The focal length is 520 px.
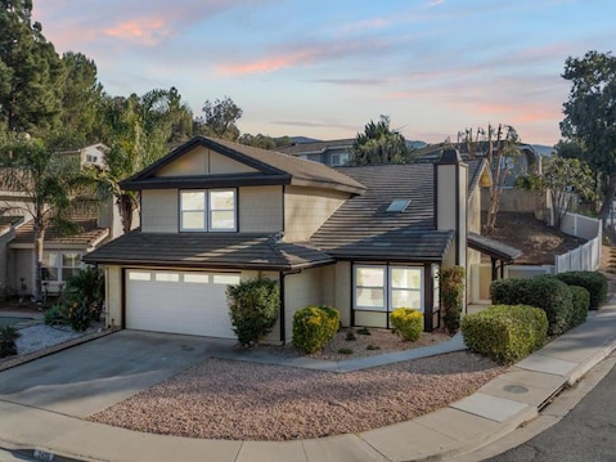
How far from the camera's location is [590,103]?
4059 centimetres

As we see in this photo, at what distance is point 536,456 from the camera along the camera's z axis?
782cm

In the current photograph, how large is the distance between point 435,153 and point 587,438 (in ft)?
124

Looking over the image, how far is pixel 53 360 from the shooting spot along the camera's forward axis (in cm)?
1324

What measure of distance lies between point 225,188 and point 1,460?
32.8ft

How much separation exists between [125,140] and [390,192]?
36.3ft

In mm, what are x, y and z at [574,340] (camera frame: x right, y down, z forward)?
(7202, 2961, 14258)

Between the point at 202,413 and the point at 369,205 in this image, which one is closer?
the point at 202,413

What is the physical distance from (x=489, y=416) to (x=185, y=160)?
12373 millimetres

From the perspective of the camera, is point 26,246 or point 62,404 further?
point 26,246

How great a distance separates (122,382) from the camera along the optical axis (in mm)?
11388

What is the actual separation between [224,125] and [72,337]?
51.7 metres

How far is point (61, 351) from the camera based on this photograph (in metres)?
14.0

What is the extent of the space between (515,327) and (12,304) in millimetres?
20225

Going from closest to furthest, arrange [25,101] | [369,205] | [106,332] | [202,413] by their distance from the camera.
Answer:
[202,413]
[106,332]
[369,205]
[25,101]

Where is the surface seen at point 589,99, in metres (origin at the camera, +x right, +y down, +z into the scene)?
(21.76, -10.15, 40.75)

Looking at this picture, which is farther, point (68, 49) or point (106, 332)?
point (68, 49)

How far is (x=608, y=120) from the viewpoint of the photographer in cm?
3945

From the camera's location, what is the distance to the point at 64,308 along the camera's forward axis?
16796 millimetres

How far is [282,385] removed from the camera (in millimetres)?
10747

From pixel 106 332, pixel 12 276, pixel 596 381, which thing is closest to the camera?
pixel 596 381

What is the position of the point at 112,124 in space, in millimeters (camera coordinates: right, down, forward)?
(-8337, -4549, 21912)

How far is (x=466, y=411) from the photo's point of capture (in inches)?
369
